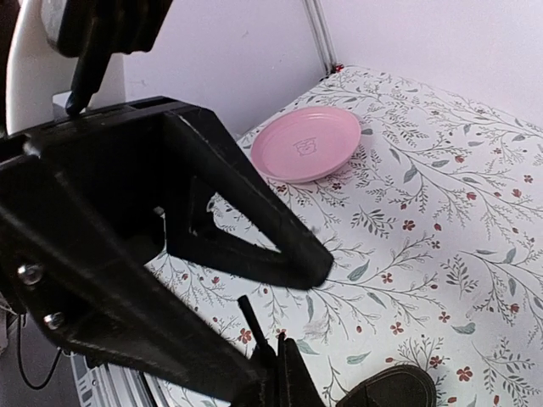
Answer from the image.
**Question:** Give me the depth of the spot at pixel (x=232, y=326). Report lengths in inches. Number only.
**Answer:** 13.4

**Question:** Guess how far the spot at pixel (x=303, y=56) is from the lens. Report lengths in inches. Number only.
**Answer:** 26.5

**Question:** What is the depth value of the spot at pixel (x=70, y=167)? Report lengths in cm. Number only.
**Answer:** 7.3

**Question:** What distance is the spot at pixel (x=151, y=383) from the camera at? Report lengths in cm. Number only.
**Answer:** 31.5

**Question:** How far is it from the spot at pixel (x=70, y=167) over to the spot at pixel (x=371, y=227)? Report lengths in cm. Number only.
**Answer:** 35.1

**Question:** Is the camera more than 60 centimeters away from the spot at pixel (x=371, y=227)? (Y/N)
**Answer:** N

